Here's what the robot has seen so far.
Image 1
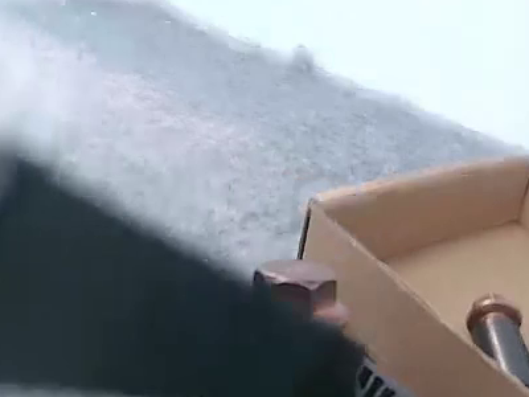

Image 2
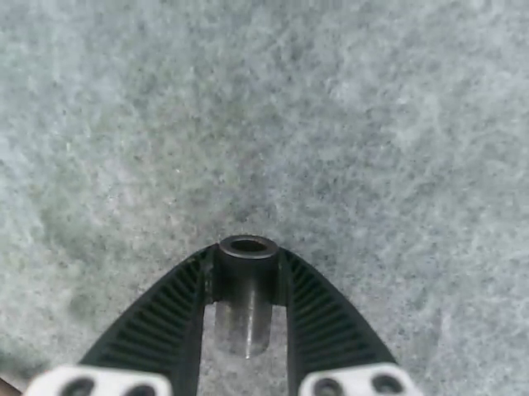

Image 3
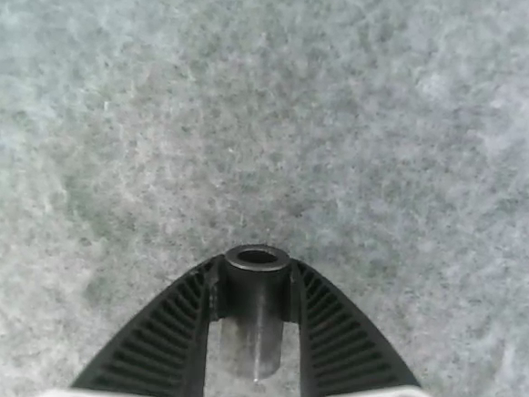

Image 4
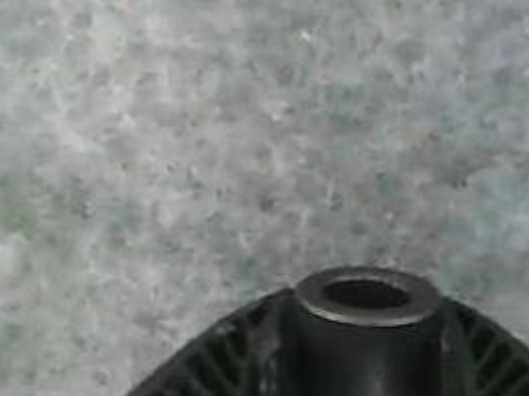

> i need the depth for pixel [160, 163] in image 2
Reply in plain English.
Pixel [160, 163] in image 2 is at a depth of 131 millimeters.
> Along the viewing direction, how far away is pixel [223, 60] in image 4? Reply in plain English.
Pixel [223, 60] in image 4 appears at a camera distance of 126 millimeters.
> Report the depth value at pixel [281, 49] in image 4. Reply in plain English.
Pixel [281, 49] in image 4 is at a depth of 125 millimeters.
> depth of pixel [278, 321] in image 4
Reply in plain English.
Along the camera's viewing axis, pixel [278, 321] in image 4 is 117 millimeters out.
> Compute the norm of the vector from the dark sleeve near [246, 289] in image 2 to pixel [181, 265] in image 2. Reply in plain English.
The vector from the dark sleeve near [246, 289] in image 2 to pixel [181, 265] in image 2 has a length of 21 millimeters.
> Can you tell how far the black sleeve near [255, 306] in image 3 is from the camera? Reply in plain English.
The black sleeve near [255, 306] in image 3 has a depth from the camera of 112 millimeters.
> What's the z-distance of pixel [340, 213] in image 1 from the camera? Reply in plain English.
The camera is separated from pixel [340, 213] in image 1 by 229 millimeters.
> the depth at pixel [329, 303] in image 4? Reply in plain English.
The image puts pixel [329, 303] in image 4 at a depth of 114 millimeters.
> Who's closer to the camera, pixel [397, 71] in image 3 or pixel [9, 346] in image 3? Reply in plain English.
Of pixel [9, 346] in image 3 and pixel [397, 71] in image 3, the one nearer the lens is pixel [397, 71] in image 3.
